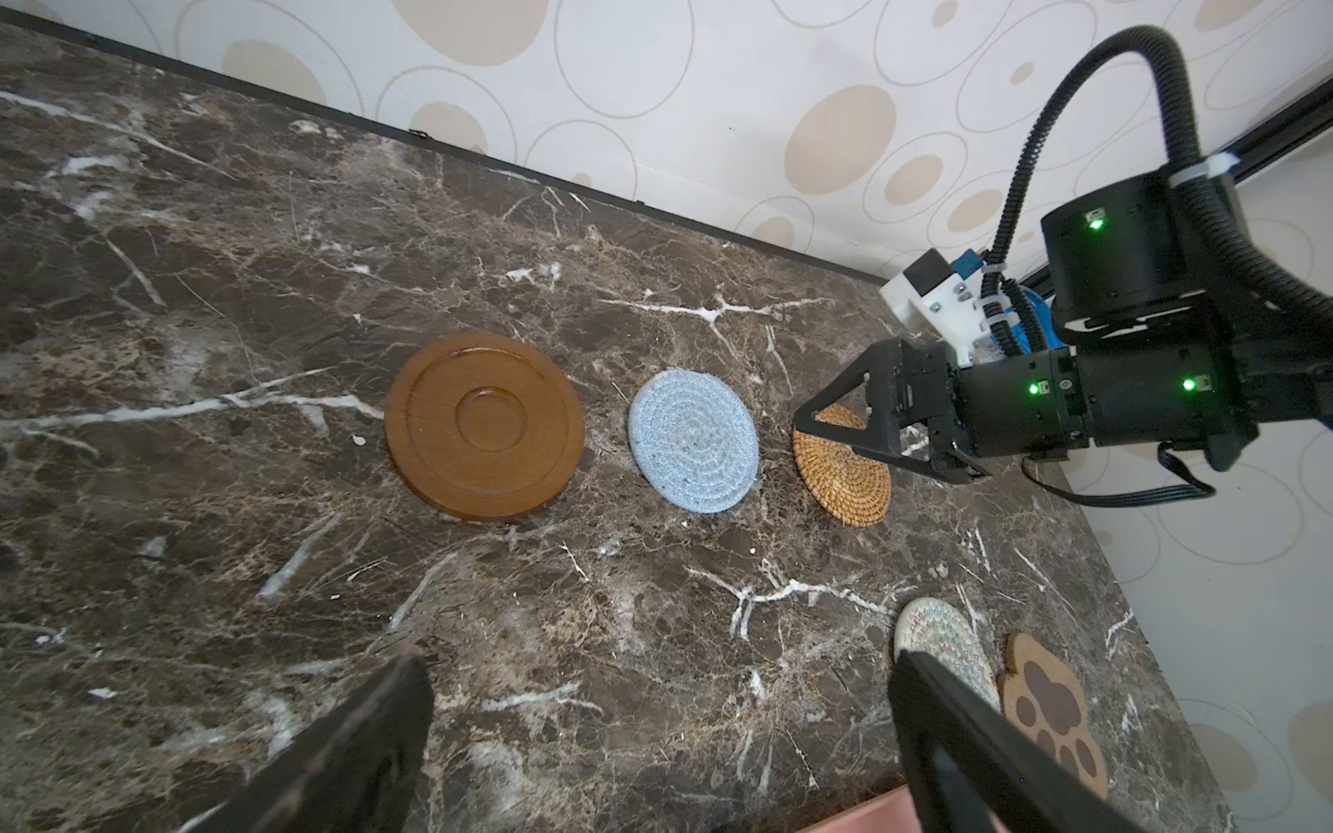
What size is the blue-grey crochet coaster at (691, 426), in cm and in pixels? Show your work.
Physical size: about 10.3 cm
Edges: (655, 376), (734, 504)
Size in pixels = sqrt((734 - 655)^2 + (504 - 376)^2) = 150 px
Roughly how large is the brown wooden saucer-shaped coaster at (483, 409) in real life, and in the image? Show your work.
Physical size: about 10.8 cm
Edges: (484, 333), (484, 520)
Size in pixels = 520 - 333 = 187 px
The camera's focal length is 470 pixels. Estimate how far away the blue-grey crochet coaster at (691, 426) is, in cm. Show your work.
Depth = focal length * physical size / size in pixels = 470 * 10.3 / 150 = 32.3 cm
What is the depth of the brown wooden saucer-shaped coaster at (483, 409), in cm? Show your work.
Depth = focal length * physical size / size in pixels = 470 * 10.8 / 187 = 27.1 cm
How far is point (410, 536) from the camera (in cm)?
23.6
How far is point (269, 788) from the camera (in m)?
0.062
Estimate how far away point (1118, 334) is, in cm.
25.2
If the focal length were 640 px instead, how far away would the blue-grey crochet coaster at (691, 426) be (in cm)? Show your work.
Depth = focal length * physical size / size in pixels = 640 * 10.3 / 150 = 43.9 cm
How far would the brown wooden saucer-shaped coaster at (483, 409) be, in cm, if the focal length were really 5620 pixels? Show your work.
Depth = focal length * physical size / size in pixels = 5620 * 10.8 / 187 = 324.6 cm
